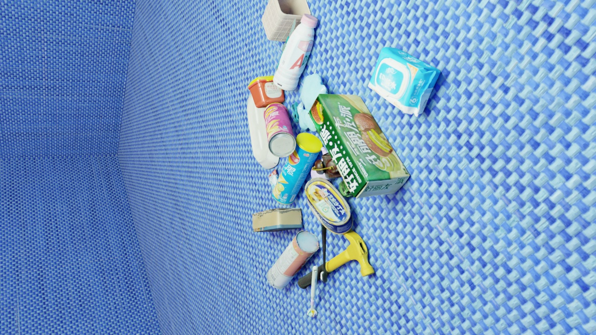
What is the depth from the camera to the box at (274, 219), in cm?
122.7
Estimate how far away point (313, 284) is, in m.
1.099
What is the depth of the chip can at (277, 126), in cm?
112.8
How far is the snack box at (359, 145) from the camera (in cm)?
89.5
